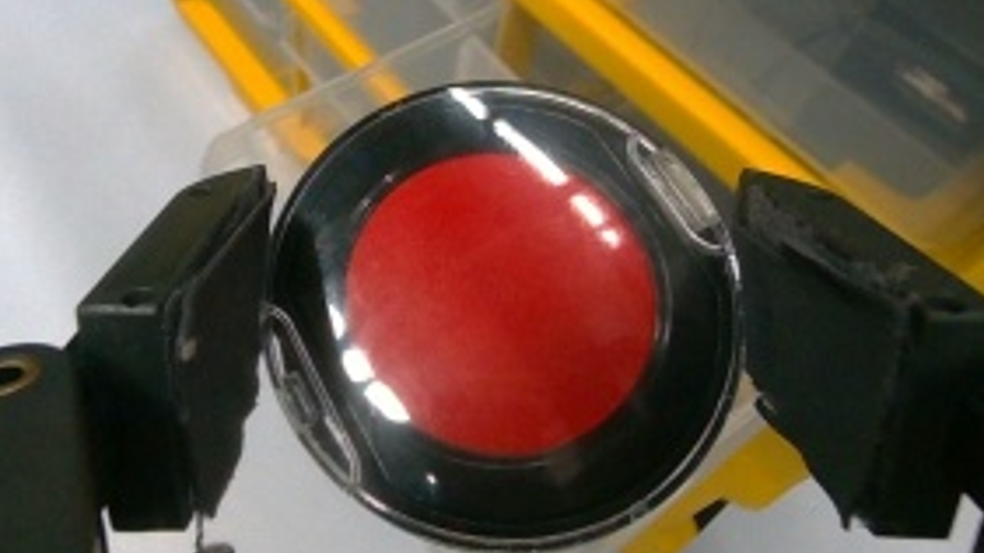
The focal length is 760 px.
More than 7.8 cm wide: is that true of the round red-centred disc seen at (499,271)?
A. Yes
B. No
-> B
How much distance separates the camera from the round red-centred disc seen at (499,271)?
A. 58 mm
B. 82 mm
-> B
